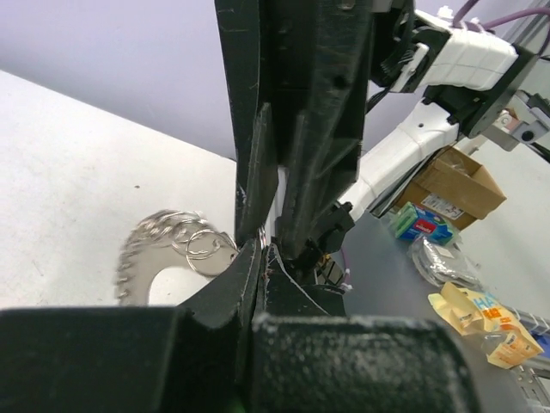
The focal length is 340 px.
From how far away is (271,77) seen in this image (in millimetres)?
162

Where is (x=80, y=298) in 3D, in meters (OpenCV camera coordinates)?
(-0.218, 0.099, 0.379)

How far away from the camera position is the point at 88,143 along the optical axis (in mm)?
569

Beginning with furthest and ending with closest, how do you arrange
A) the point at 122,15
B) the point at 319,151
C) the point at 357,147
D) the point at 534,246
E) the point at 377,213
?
the point at 534,246, the point at 377,213, the point at 122,15, the point at 357,147, the point at 319,151

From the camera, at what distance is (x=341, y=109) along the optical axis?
0.489 feet

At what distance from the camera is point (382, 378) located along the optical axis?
30 millimetres

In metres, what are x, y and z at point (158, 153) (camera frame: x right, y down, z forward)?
(-0.216, -0.107, 0.637)

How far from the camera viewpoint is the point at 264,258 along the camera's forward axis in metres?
0.120

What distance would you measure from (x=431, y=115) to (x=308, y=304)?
45.7cm

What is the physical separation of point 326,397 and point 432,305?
746 millimetres

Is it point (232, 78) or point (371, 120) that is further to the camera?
point (371, 120)

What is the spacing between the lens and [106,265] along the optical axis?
1.386ft

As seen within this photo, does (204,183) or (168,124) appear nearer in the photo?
(204,183)

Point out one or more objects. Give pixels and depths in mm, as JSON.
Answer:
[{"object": "cardboard box", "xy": [451, 185], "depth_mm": 920}, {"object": "green-blue packet", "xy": [421, 222], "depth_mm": 785}]

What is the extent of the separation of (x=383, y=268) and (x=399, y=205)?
30.9 cm

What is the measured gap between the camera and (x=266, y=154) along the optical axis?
160mm

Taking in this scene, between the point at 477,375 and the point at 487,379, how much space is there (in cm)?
2.4

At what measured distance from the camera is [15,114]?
0.541 meters
